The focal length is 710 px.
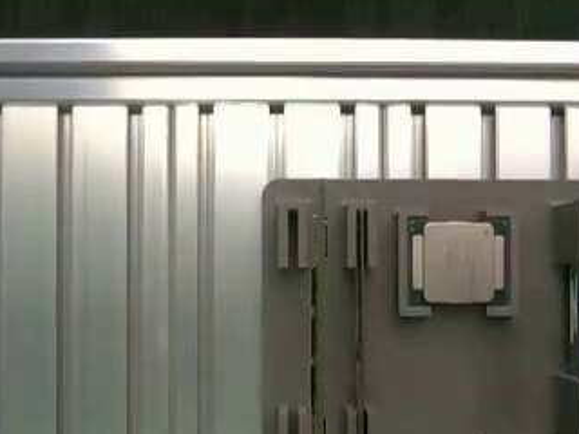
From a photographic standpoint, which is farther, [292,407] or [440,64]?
[440,64]

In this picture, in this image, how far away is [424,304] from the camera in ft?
1.246

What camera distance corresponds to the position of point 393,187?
39.8 cm

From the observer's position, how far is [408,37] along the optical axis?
50.26 inches

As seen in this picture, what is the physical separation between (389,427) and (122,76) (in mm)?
247

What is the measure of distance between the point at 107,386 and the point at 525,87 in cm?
28.9

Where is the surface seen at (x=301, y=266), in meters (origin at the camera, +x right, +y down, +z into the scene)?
(0.006, 0.026, 0.370)

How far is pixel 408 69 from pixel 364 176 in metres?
0.067

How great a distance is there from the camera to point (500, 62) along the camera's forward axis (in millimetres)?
411

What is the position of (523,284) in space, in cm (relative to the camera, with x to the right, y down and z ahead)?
(12.9, 3.8, 39.2)

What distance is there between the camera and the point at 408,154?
40.6 cm

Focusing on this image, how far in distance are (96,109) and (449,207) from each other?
0.205 metres

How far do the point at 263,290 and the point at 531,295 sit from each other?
0.484ft

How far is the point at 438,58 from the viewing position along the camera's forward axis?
41.2 cm

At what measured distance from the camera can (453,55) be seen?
0.412 meters

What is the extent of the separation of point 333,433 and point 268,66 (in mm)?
207

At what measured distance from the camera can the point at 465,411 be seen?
384 millimetres

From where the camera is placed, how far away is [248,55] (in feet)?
1.343

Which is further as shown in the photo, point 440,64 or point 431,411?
point 440,64

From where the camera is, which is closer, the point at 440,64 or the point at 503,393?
the point at 503,393

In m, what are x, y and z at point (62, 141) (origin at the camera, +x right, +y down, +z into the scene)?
(-0.129, -0.042, 0.407)
